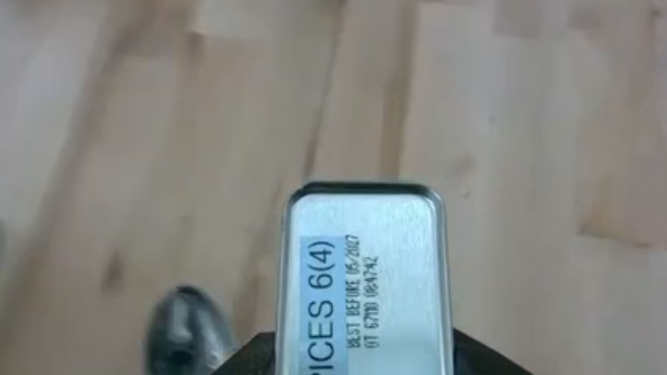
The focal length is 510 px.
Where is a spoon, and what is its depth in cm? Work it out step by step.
Position in the image: (182, 336)
Edges: (146, 368), (219, 308)
Size in pixels = √((219 - 146)² + (368 - 308)²) = 94 px
Actual size ≈ 3.8 cm
Distance from the camera = focal length × actual size / size in pixels = 510 × 3.8 / 94 = 20.6 cm
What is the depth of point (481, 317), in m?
0.227
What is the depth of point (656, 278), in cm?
23.2
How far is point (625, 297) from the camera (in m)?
0.229
